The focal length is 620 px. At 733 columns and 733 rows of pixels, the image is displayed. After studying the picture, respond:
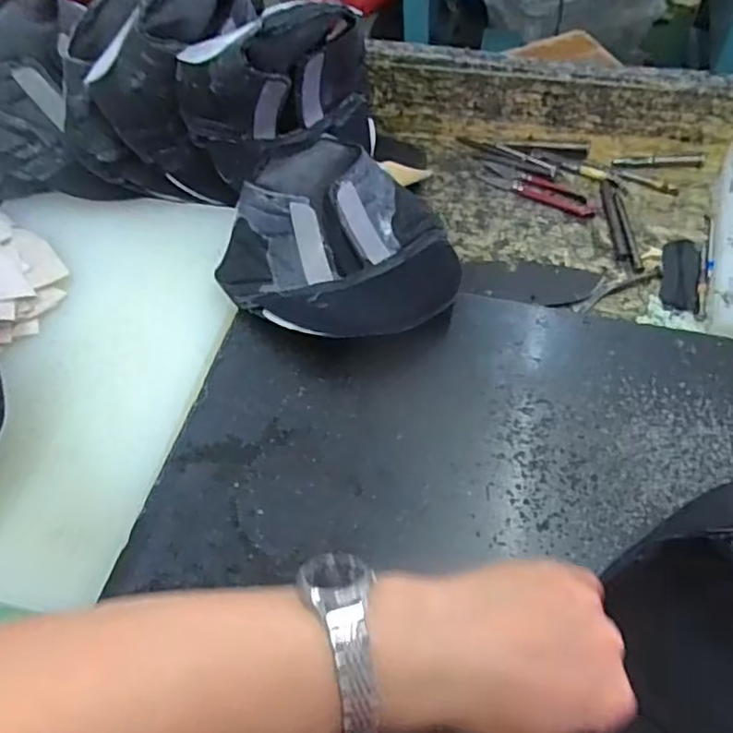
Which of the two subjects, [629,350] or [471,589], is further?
[629,350]

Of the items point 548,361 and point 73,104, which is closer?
point 548,361

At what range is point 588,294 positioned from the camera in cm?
49.7

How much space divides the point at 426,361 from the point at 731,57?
152.1 cm

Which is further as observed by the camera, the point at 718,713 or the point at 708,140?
the point at 708,140

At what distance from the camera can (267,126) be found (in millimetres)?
556

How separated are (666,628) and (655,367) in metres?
0.172

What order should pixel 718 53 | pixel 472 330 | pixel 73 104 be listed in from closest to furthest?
pixel 472 330, pixel 73 104, pixel 718 53

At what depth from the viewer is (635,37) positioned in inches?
80.54

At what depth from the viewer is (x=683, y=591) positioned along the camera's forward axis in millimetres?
339

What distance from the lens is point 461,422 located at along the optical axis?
41.3 cm

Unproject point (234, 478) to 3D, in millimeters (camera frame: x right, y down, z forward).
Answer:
(-85, 72, 401)

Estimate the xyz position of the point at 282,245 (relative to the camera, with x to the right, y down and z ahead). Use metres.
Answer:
(-0.065, -0.094, 0.481)

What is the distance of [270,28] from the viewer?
465 mm

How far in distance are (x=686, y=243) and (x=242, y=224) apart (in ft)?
1.202

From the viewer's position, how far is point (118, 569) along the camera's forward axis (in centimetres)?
37.5

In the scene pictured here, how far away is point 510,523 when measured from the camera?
1.216 feet

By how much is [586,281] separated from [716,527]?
0.255m

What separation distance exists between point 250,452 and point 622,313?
30.5cm

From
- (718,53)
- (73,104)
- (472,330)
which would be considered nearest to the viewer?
(472,330)

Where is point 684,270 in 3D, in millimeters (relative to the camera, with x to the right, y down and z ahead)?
(259, -78, 506)

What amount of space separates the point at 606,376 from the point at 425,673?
0.266 metres

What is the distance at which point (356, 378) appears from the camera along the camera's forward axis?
0.438 m
